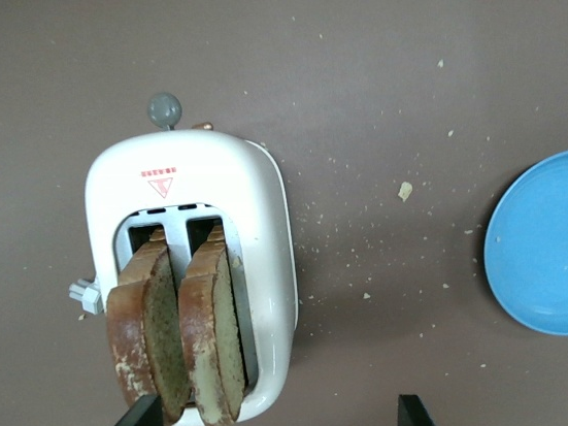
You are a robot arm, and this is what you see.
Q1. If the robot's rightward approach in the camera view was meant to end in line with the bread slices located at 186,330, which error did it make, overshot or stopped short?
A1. Overshot.

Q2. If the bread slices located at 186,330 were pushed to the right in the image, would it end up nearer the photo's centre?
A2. Yes.

